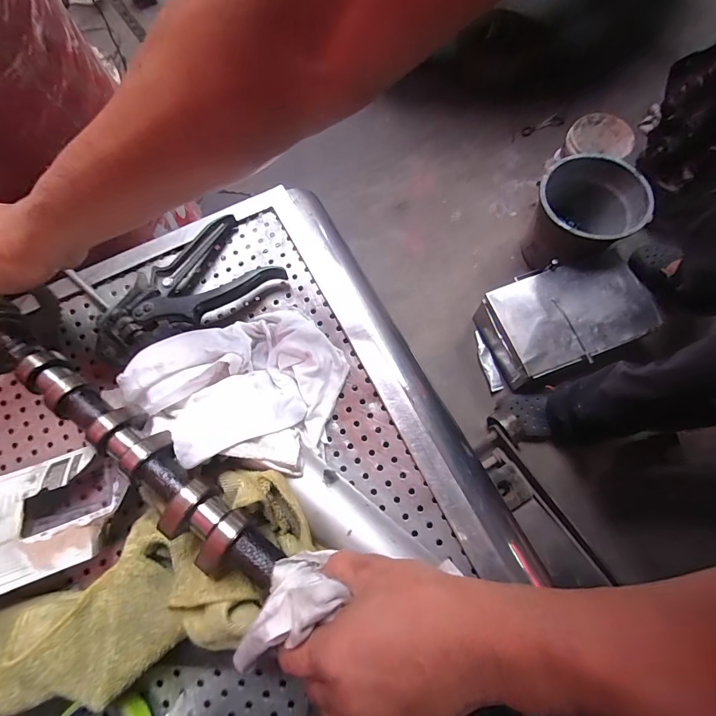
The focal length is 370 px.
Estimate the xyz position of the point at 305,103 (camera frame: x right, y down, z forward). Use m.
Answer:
(-0.031, -0.148, 0.217)

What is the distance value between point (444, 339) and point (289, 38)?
96.6cm

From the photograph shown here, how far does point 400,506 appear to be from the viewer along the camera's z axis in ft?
1.168

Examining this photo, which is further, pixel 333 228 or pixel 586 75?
pixel 586 75

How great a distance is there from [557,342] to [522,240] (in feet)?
1.367

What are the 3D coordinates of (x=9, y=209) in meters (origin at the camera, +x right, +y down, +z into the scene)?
(-0.248, -0.106, 0.265)

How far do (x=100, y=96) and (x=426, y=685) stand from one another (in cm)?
71.4

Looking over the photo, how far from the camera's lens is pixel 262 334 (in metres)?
0.398

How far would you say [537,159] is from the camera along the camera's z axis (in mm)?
1312

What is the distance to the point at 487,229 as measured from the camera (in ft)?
4.081

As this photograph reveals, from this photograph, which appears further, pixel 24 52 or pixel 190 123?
pixel 24 52

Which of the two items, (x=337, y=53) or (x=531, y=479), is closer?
(x=337, y=53)

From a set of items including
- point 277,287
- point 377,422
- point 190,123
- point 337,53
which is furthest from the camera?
point 277,287

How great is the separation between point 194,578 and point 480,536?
9.54 inches

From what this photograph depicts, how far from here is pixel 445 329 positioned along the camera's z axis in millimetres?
1120

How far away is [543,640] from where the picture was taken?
0.597 feet

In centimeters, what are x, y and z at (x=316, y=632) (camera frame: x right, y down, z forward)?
(-2.4, 15.6, 21.3)

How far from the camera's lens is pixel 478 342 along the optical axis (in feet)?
3.492

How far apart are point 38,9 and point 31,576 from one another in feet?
1.896

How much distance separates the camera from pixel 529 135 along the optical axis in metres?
1.373

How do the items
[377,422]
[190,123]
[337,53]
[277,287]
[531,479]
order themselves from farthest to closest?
[531,479], [277,287], [377,422], [190,123], [337,53]

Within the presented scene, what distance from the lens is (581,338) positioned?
957mm

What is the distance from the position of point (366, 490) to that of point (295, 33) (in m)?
0.343
